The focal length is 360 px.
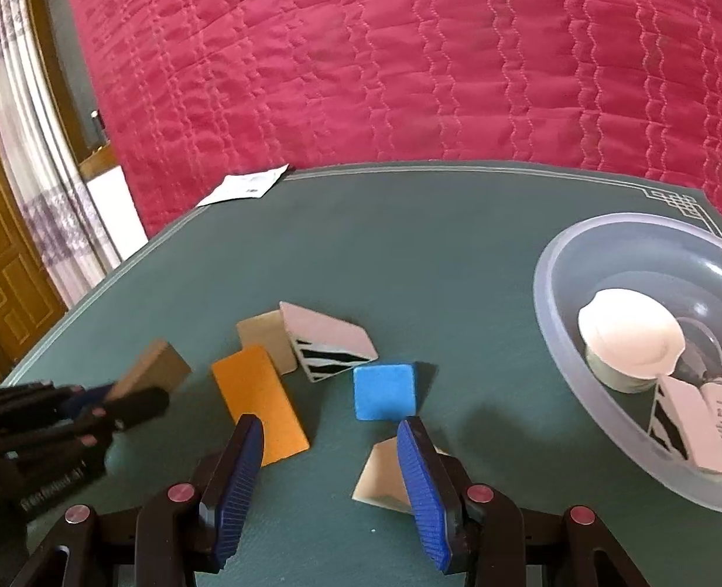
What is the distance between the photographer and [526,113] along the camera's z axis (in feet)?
1.300

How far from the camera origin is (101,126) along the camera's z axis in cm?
125.0

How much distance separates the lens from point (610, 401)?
10.9 cm

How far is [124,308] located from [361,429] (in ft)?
1.017

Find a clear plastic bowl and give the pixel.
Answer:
[561, 261]

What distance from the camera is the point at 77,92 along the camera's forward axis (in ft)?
3.955

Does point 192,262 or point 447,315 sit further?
point 192,262

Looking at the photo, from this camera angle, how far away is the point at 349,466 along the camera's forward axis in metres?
0.152

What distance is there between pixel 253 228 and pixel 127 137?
2.042 ft

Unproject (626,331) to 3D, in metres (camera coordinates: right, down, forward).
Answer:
(0.138, 0.015, 0.148)

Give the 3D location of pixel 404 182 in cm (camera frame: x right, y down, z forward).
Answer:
(5.4, -13.6, 42.7)

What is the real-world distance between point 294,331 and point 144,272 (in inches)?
12.84

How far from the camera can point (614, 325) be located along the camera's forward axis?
15.4 cm

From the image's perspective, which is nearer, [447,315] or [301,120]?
[447,315]

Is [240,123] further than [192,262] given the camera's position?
Yes

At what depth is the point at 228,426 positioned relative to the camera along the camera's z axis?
0.182 metres

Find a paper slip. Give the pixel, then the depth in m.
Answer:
(245, 187), 0.547 m

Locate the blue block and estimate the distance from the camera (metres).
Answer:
[382,398], 0.170 metres

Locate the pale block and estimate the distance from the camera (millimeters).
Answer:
[380, 475], 144 millimeters

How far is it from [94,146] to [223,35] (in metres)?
1.437

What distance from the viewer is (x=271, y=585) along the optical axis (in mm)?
108
